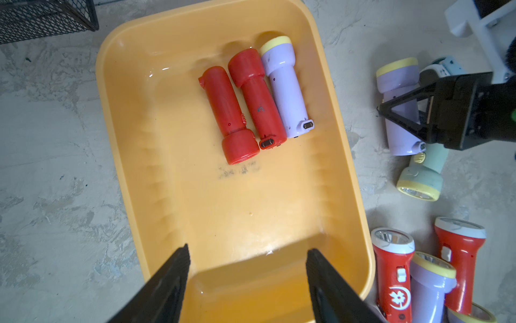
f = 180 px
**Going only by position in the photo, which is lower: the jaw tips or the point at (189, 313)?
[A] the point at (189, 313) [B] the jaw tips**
A

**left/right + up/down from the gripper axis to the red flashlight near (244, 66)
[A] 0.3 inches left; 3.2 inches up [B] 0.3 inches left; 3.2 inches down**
A

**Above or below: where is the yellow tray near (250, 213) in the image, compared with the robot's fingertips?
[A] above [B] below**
A

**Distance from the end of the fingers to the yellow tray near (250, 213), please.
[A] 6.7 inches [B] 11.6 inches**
A

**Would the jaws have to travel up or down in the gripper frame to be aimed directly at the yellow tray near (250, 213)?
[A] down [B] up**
A

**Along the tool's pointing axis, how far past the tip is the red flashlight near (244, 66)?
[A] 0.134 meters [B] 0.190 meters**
B

